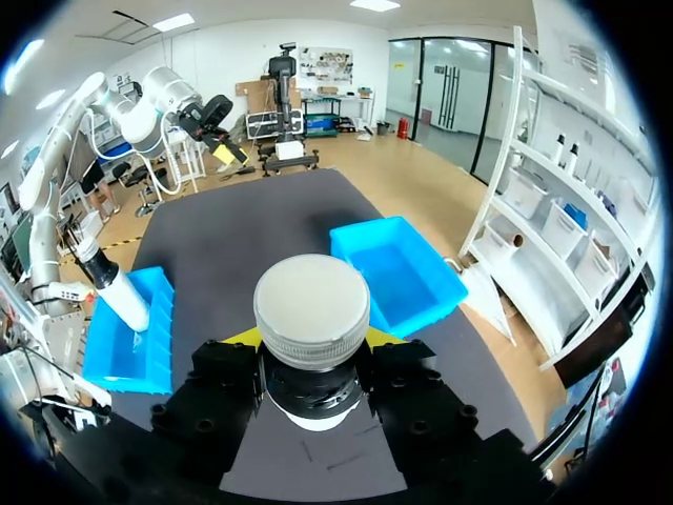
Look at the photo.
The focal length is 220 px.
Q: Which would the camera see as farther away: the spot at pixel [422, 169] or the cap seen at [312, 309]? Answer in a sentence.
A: Between the spot at pixel [422, 169] and the cap seen at [312, 309], the one lying at greater depth is the spot at pixel [422, 169].
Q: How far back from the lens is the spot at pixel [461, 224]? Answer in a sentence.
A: Measured from the camera, the spot at pixel [461, 224] is 182 centimeters away.
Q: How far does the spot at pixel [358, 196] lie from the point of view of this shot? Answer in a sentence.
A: As far as I can tell, the spot at pixel [358, 196] is 66 centimeters from the camera.
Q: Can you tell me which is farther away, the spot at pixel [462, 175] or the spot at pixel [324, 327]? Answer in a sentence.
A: Of the spot at pixel [462, 175] and the spot at pixel [324, 327], the one sitting further away is the spot at pixel [462, 175].
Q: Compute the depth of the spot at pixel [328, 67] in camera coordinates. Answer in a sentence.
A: The distance between the lens and the spot at pixel [328, 67] is 325 centimeters.
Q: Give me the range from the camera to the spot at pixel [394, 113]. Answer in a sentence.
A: In this image, the depth of the spot at pixel [394, 113] is roughly 396 centimeters.
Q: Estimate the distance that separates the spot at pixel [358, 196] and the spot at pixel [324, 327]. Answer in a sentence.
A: The spot at pixel [324, 327] lies at a distance from the spot at pixel [358, 196] of about 62 centimeters.
